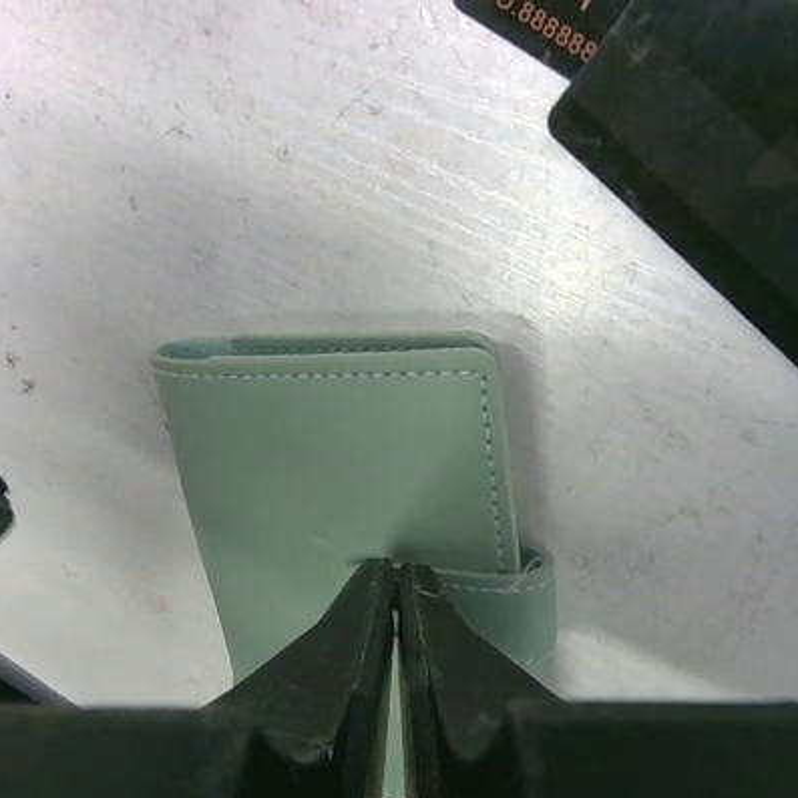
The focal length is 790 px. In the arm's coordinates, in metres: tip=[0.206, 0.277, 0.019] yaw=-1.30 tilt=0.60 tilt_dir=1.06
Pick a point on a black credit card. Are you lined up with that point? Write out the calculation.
Black credit card: pixel (559, 31)
Spot straight below the gripper: (394, 579)
Error right in the image ≈ 0.020 m
Error up in the image ≈ 0.091 m
Image right, in the arm's axes = (cos(yaw), sin(yaw)) = (cos(-1.30), sin(-1.30)) = (0.267, -0.964)
Image up, in the arm's axes = (-sin(yaw), cos(yaw)) = (0.964, 0.267)
Move = error right × image right + error up × image up = 0.020 × (0.267, -0.964) + 0.091 × (0.964, 0.267) = (0.093, 0.005) m
Goal = tip + move = (0.206, 0.277) + (0.093, 0.005) = (0.299, 0.282) m
Length of the move = √(0.093² + 0.005²) = 0.093 m
Lined up (within 0.02 m)? 0.093 ≥ 0.02, so no
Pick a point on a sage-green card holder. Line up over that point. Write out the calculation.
Sage-green card holder: pixel (330, 453)
Spot straight below the gripper: (394, 579)
Error right in the image ≈ -0.016 m
Error up in the image ≈ 0.019 m
Image right, in the arm's axes = (cos(yaw), sin(yaw)) = (cos(-1.30), sin(-1.30)) = (0.267, -0.964)
Image up, in the arm's axes = (-sin(yaw), cos(yaw)) = (0.964, 0.267)
Move = error right × image right + error up × image up = -0.016 × (0.267, -0.964) + 0.019 × (0.964, 0.267) = (0.014, 0.020) m
Goal = tip + move = (0.206, 0.277) + (0.014, 0.020) = (0.220, 0.297) m
Length of the move = √(0.014² + 0.020²) = 0.024 m
Lined up already (within 0.02 m)? 0.024 ≥ 0.02, so no
